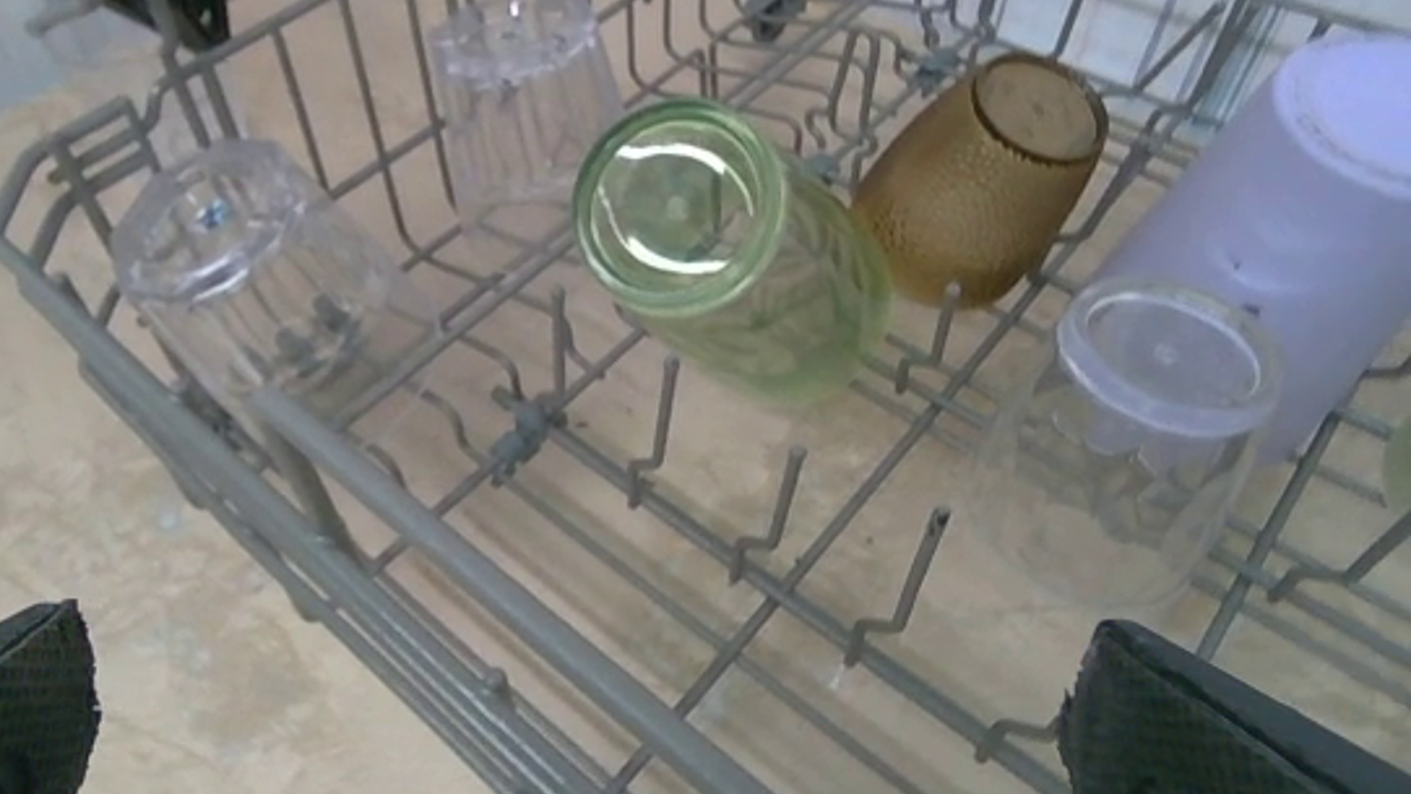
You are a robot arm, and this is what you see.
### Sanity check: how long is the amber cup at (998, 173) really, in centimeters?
9.4 centimeters

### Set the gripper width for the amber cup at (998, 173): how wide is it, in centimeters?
6.6 centimeters

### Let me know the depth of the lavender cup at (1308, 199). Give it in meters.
0.267 meters

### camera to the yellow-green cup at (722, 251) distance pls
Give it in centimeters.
27.6 centimeters

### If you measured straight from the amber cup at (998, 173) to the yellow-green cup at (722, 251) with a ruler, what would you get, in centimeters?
13.0 centimeters

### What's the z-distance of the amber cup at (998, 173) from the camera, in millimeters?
346 millimeters

